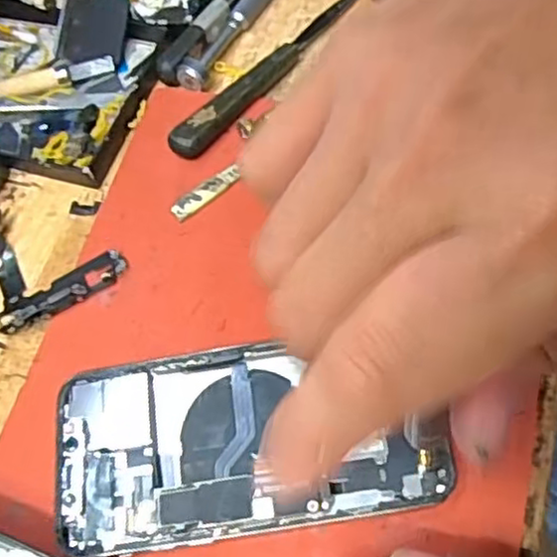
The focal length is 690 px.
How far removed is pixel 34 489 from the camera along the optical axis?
268mm

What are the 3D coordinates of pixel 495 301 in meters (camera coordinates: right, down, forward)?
(0.038, 0.004, 0.120)

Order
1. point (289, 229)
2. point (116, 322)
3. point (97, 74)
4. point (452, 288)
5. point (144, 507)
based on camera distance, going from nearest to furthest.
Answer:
point (452, 288) < point (289, 229) < point (144, 507) < point (116, 322) < point (97, 74)

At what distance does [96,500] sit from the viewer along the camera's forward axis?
25.8 centimetres

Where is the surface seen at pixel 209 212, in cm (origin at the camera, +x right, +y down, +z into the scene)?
(-3.2, -3.0, 31.8)

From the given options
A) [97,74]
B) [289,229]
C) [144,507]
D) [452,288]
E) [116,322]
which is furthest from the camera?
[97,74]

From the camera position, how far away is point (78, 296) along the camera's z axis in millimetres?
304

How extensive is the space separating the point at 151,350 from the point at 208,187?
0.273 feet

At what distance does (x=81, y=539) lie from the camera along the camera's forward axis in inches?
9.93

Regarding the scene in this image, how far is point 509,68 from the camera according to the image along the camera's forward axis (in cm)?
12.8

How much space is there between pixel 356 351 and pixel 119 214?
22.1 centimetres

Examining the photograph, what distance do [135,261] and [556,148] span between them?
0.224 meters

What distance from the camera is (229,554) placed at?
0.808 ft

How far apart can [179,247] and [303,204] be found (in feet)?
0.545

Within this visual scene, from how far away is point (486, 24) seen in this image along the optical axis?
5.27 inches

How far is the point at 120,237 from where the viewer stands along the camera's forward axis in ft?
1.044

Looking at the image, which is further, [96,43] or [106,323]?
[96,43]

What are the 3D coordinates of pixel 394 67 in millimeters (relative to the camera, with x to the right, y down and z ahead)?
(23, -43, 139)

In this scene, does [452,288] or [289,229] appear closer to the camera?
[452,288]

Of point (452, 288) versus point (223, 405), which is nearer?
point (452, 288)

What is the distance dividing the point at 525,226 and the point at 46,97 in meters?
0.304

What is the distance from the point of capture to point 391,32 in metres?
0.146
